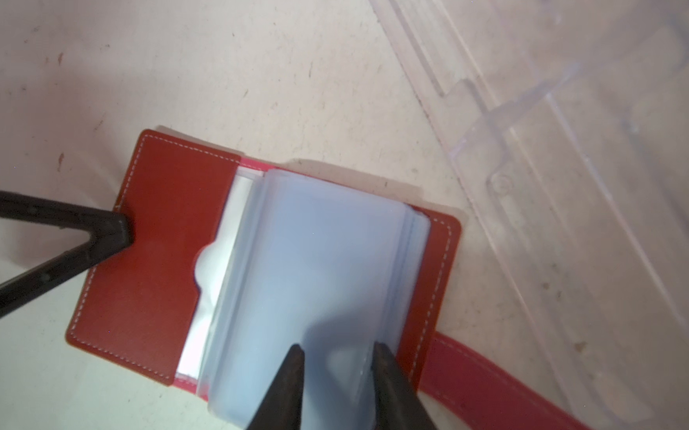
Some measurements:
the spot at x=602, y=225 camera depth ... 93 millimetres
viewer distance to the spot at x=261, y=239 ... 105 millimetres
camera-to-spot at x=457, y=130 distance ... 104 millimetres
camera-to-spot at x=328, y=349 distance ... 99 millimetres
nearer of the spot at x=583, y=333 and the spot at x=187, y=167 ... The spot at x=583, y=333
